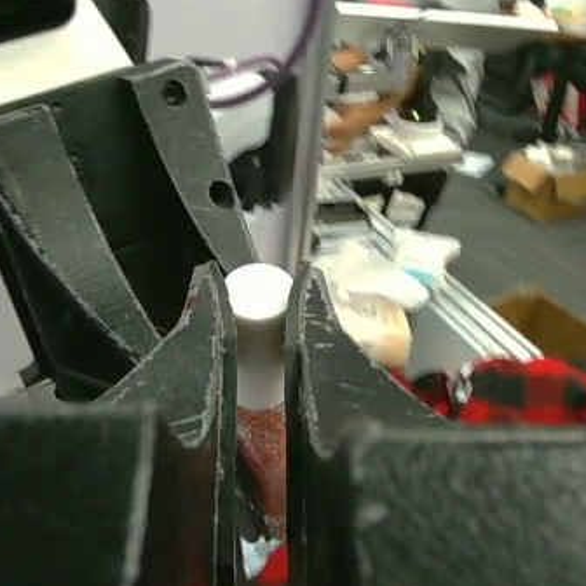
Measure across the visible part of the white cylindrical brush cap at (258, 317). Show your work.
Physical size ≈ 3.1 cm
Opposite edges: (258, 264), (258, 408)
Size in pixels = 408 − 264 = 144 px
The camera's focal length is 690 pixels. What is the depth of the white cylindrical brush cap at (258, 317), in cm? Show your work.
Distance from the camera = focal length × physical size ÷ size in pixels = 690 × 3.1 ÷ 144 = 14.9 cm
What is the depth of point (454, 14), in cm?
101.6
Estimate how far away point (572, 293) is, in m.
2.583
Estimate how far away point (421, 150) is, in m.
1.520
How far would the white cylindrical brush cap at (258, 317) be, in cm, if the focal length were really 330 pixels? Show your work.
Distance from the camera = focal length × physical size ÷ size in pixels = 330 × 3.1 ÷ 144 = 7.1 cm
